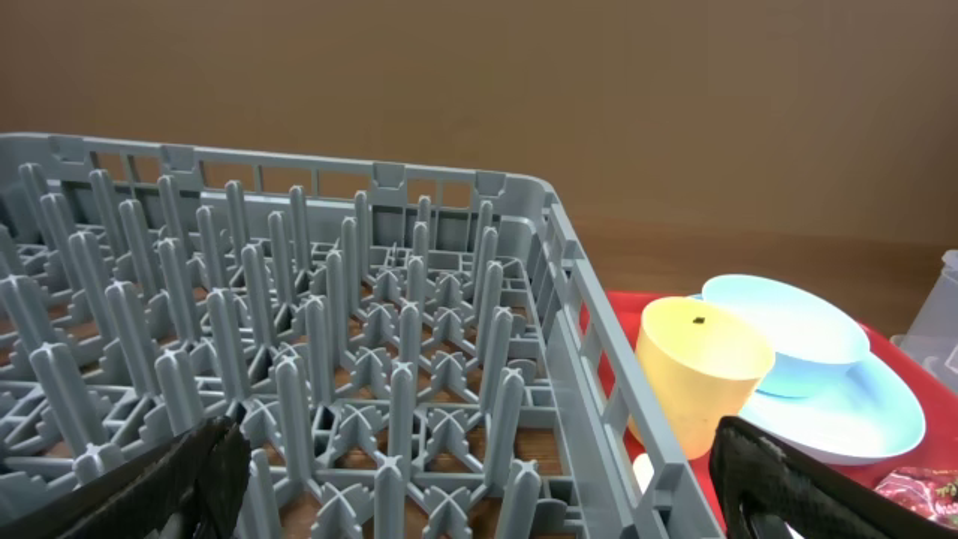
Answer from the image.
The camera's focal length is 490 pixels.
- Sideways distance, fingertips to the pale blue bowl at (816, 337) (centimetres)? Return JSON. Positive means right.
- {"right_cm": 27.3}
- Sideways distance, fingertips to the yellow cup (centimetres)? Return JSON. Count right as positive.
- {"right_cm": 14.6}
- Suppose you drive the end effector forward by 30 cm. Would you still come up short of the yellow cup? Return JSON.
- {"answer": false}
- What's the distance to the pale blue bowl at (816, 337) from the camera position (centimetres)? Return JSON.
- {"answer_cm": 38.9}
